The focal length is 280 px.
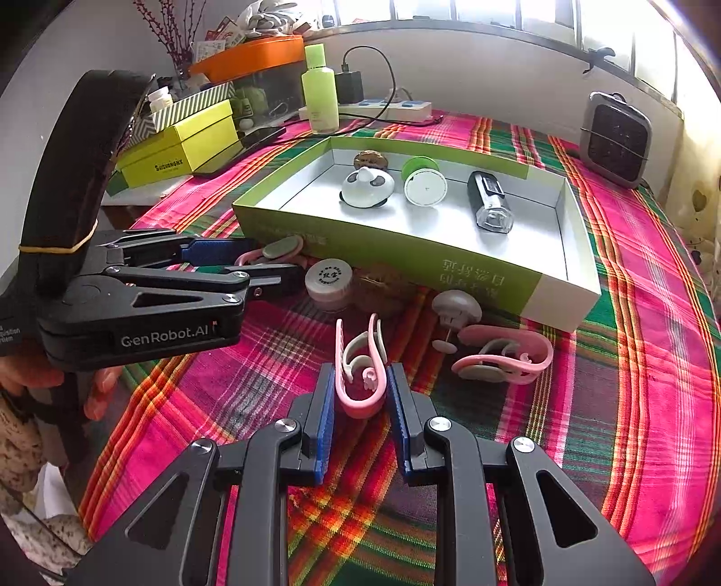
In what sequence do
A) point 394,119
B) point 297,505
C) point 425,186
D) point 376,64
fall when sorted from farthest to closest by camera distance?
point 376,64
point 394,119
point 425,186
point 297,505

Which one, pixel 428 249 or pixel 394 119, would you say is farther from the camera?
pixel 394 119

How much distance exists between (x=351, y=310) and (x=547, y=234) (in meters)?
0.166

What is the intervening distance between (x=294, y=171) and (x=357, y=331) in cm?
16.7

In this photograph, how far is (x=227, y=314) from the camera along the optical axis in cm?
9.2

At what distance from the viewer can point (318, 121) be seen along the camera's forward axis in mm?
358

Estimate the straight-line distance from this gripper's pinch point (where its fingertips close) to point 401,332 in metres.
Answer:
0.033

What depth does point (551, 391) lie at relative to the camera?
110 millimetres

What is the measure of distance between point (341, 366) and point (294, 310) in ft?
0.189

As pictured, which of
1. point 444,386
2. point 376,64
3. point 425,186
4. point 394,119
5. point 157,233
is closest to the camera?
point 444,386

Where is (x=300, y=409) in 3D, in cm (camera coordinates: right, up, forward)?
(-1.9, -3.6, 8.7)

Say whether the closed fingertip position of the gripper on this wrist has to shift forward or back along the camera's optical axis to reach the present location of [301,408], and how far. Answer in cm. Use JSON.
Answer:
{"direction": "back", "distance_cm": 4.2}

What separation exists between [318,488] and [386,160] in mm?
255

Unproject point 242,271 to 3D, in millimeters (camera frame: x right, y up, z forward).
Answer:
(-57, 15, 127)

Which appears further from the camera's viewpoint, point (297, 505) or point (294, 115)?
point (294, 115)

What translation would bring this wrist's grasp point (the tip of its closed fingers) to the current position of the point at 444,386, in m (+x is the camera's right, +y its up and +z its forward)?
(0.039, -0.003, -0.007)

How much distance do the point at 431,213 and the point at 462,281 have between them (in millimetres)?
86

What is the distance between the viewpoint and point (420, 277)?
15.2 centimetres

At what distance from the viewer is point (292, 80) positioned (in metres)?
0.506

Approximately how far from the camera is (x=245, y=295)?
11.2 centimetres

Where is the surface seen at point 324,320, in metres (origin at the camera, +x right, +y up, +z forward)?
(-0.019, -0.010, 0.154)

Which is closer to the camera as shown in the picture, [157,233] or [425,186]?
[157,233]

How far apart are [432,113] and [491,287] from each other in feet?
1.516

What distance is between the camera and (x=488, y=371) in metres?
0.111

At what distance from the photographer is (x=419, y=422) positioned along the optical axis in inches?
3.05

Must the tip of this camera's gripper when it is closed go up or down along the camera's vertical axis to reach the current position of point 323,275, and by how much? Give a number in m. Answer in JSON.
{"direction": "up", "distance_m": 0.052}

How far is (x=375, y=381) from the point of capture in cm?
11.0
